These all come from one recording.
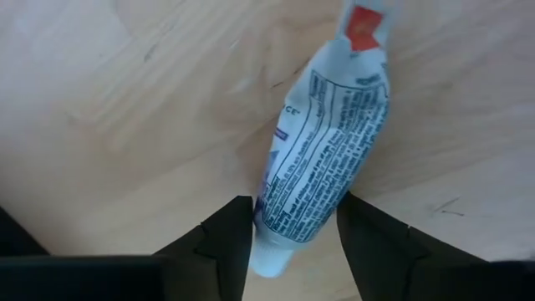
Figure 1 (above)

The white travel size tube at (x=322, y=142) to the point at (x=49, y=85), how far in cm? 11 centimetres.
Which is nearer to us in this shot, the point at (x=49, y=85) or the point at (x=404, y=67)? The point at (x=404, y=67).
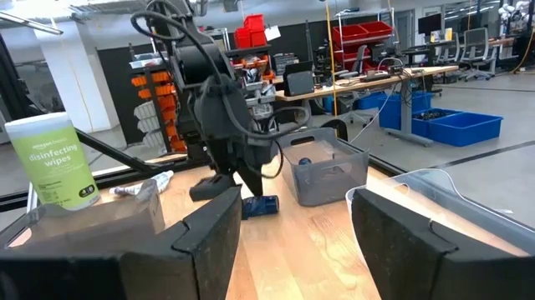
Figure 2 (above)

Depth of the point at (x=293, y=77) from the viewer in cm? 223 centimetres.
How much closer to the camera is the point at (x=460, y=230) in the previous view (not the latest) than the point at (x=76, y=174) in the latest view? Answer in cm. 50 centimetres.
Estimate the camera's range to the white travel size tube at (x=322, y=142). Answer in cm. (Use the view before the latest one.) 8 centimetres.
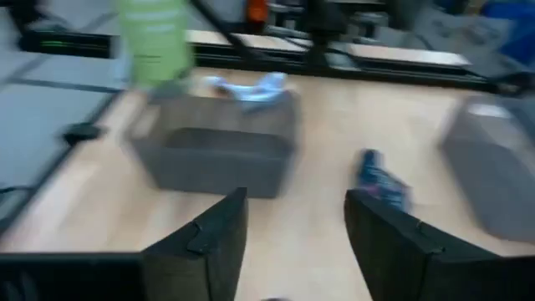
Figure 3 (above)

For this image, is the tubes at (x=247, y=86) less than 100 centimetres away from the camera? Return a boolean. True
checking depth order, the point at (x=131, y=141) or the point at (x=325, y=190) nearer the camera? The point at (x=131, y=141).
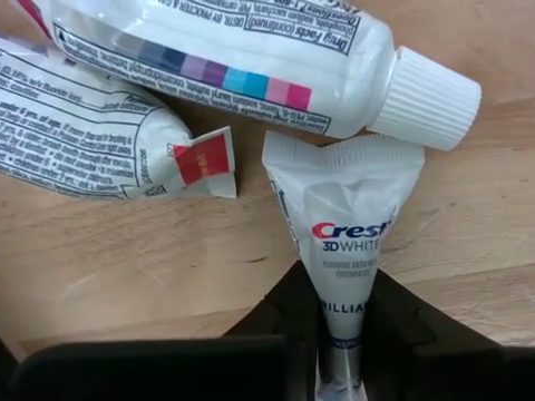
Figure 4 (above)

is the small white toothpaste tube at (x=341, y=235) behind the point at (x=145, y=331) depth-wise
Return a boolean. False
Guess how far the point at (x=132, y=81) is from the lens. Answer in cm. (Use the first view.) 10 centimetres.
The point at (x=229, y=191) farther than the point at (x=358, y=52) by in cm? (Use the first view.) 4 centimetres.
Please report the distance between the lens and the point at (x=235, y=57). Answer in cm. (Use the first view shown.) 9 centimetres.
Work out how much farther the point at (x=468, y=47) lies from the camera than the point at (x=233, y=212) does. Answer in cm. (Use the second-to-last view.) 268 centimetres.
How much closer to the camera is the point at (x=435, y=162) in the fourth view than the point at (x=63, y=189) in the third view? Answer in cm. 26 centimetres.
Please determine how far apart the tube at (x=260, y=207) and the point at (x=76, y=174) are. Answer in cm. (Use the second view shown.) 44 centimetres.
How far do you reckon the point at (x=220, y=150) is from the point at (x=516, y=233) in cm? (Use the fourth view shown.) 8 centimetres.
